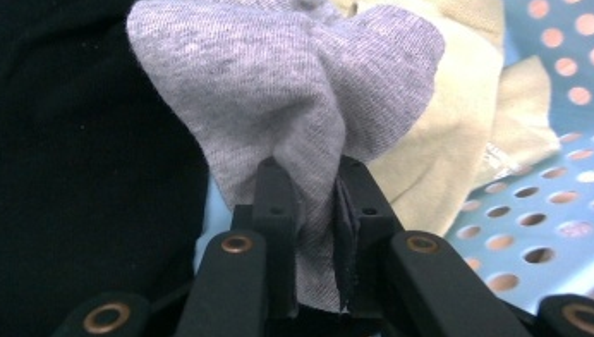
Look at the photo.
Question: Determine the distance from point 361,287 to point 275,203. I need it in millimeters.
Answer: Roughly 26 millimeters in a straight line.

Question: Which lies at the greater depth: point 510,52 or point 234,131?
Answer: Farther: point 510,52

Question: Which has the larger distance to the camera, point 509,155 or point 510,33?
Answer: The farther one is point 510,33.

